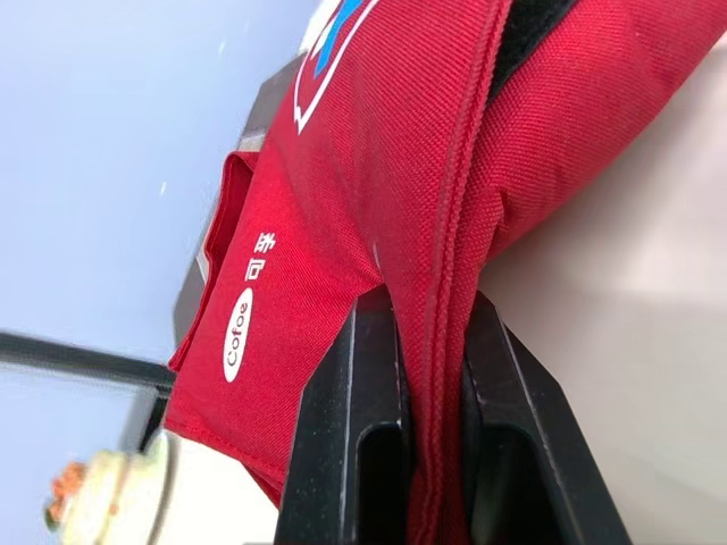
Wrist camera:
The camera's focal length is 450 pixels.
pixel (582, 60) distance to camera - 0.073 meters
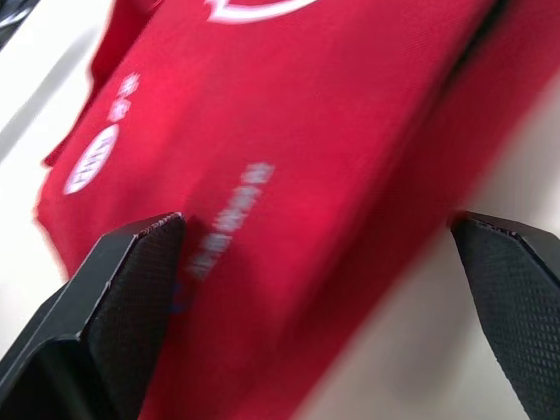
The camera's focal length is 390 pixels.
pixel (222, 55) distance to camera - 0.121 meters
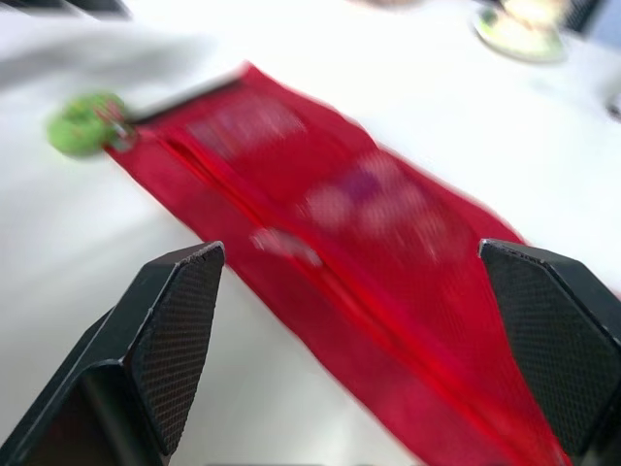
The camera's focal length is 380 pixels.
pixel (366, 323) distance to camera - 0.231 meters
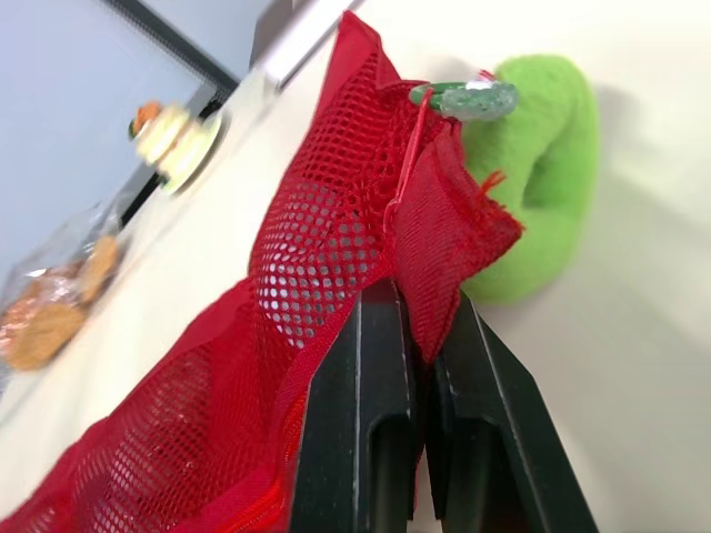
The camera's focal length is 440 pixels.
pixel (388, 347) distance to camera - 0.064 meters
